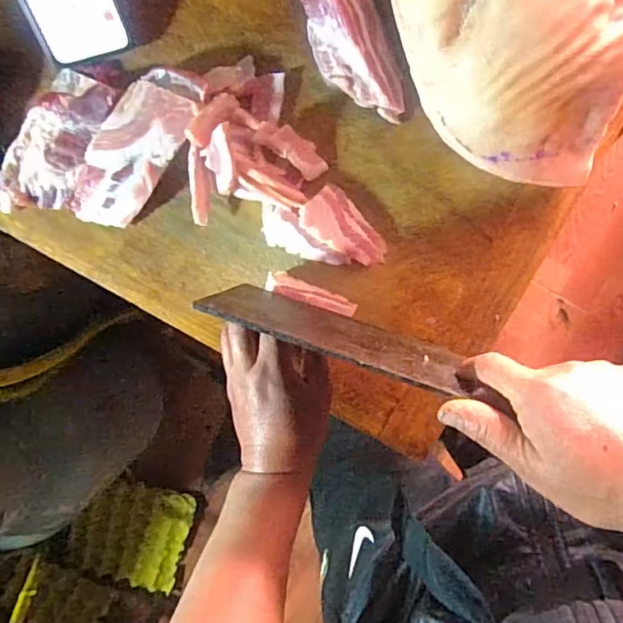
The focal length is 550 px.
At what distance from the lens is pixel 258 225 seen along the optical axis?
1.712ft

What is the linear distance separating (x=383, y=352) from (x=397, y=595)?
7.05 inches

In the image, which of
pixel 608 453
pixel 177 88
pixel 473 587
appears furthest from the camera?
pixel 177 88

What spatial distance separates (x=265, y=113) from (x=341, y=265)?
15.8 centimetres

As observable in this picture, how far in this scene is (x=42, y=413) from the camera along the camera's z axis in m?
1.04

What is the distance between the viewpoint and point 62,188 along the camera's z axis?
1.705ft

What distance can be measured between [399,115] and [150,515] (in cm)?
127.0

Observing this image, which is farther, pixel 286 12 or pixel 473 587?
pixel 286 12

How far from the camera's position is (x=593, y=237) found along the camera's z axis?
1.25m

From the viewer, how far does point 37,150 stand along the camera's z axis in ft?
1.68

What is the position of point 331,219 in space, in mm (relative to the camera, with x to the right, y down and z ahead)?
(19, -86, 496)

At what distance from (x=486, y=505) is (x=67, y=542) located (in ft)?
4.31

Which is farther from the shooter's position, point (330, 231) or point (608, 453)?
point (330, 231)

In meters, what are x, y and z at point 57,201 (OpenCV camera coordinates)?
(-0.241, -0.106, 0.527)

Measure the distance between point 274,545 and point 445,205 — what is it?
12.76 inches

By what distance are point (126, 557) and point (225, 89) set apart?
1.30 meters

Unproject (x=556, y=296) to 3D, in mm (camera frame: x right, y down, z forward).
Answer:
(575, -38, 1265)

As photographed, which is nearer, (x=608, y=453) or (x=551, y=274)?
(x=608, y=453)

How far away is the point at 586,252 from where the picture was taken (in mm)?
1253

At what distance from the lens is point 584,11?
38.9 cm

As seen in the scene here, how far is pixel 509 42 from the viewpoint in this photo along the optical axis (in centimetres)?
39.5

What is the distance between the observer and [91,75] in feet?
1.66

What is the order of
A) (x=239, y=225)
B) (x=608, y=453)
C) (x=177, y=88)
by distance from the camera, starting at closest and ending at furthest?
(x=608, y=453) < (x=177, y=88) < (x=239, y=225)
